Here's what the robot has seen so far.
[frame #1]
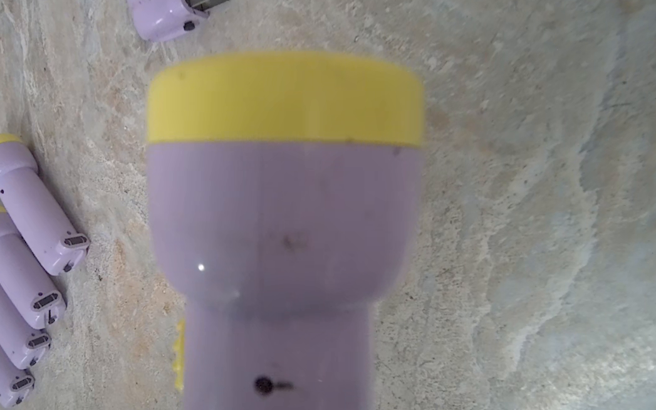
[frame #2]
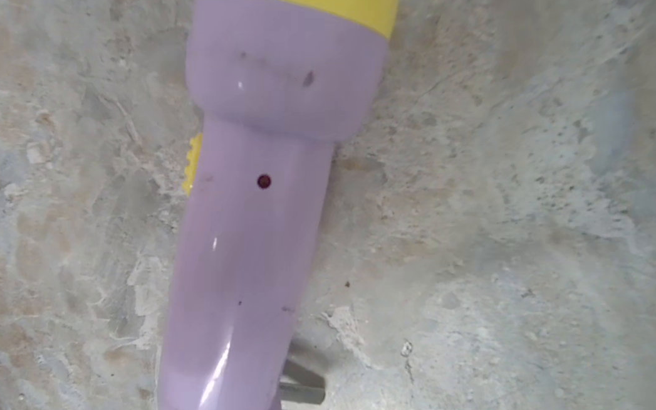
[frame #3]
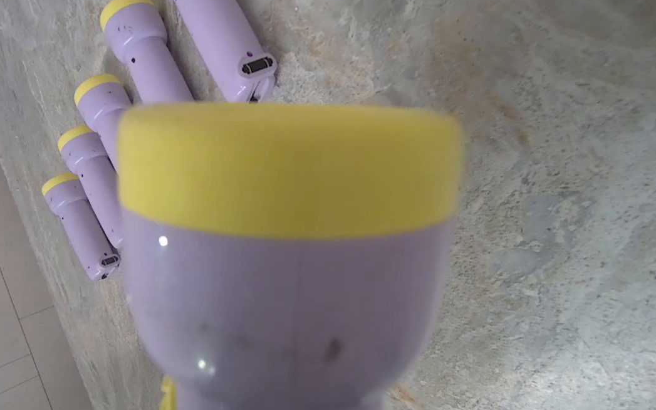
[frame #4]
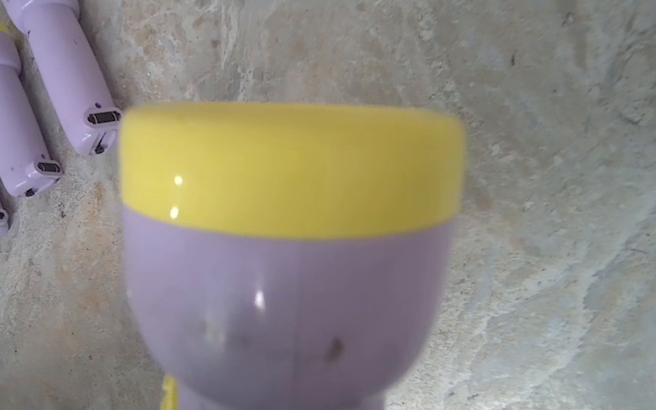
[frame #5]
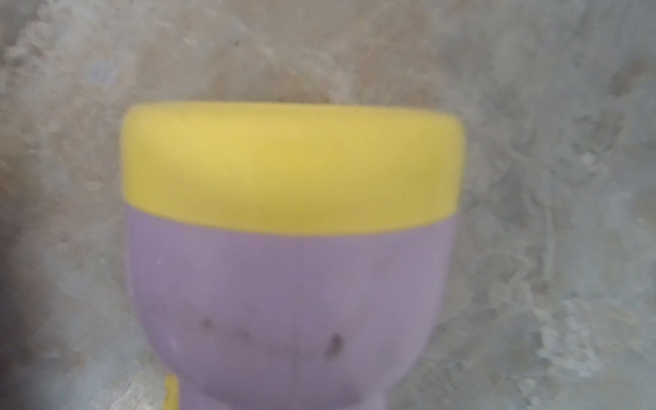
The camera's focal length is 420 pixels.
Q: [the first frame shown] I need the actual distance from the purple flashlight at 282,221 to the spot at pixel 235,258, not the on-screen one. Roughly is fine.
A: About 9 mm.
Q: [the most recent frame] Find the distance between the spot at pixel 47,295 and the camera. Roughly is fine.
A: About 90 mm.
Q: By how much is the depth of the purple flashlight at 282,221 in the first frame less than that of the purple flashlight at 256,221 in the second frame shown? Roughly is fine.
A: 39 mm.
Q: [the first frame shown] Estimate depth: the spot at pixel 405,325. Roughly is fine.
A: About 216 mm.
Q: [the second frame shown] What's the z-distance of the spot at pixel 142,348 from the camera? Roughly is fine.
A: About 148 mm.
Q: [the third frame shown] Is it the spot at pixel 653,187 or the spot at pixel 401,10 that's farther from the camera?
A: The spot at pixel 401,10.
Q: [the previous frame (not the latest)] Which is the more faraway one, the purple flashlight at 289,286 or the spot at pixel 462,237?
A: The spot at pixel 462,237.
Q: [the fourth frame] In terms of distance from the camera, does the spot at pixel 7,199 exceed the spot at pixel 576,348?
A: Yes.
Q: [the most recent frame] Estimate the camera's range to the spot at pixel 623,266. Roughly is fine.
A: About 106 mm.
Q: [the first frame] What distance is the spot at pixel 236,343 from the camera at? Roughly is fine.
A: About 65 mm.
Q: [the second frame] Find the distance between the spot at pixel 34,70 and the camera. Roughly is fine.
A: About 136 mm.
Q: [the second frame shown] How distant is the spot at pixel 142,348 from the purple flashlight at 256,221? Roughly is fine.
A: About 86 mm.
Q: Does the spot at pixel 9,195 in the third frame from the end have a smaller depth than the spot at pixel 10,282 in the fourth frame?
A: No.
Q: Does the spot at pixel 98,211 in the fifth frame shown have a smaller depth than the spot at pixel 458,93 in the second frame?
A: Yes.
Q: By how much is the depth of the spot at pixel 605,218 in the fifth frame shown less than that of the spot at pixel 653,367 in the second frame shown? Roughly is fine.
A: 37 mm.
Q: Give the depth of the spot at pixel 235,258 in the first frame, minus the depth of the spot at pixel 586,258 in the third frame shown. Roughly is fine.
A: -147 mm.
